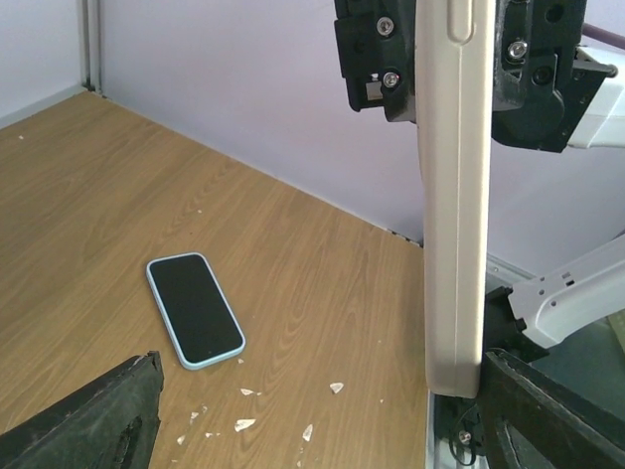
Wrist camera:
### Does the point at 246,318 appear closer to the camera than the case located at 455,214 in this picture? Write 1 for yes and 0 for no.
0

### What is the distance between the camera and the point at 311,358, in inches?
Looks like 19.0 in.

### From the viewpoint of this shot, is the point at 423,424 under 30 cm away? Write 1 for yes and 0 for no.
0

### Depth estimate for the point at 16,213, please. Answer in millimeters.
It's about 478 mm away.

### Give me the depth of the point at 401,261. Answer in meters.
0.671 m.

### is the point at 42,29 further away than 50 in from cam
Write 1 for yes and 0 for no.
0

